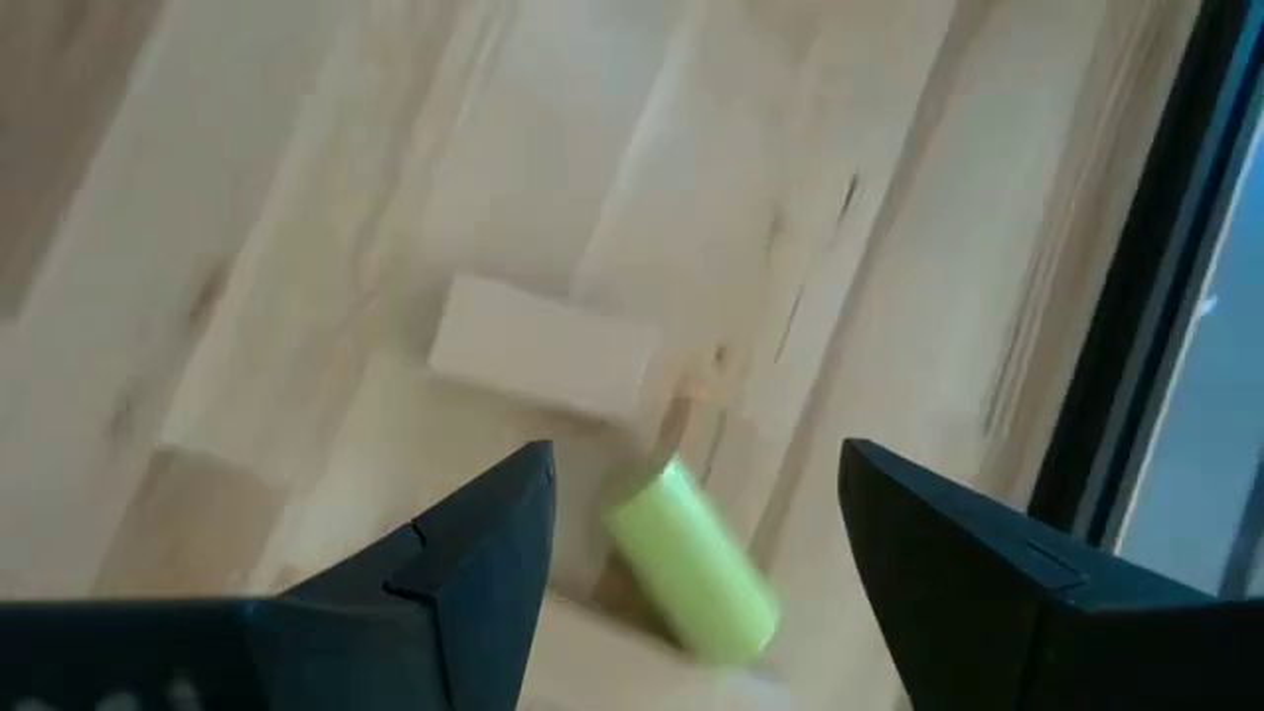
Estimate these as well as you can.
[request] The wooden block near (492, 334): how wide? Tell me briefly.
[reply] It measures about 2.9 cm.
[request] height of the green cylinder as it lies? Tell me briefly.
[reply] It stands 2.7 cm high.
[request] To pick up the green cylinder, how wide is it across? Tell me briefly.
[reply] I'd estimate 3.2 cm.
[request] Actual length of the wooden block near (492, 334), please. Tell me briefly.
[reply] 6.0 cm or so.
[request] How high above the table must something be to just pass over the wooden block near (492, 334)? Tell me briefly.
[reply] Its top is 1.6 cm up.
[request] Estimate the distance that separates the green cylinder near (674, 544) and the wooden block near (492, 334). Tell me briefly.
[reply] Somewhere around 7.9 cm.
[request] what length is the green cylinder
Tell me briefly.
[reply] I'd guess 5.9 cm.
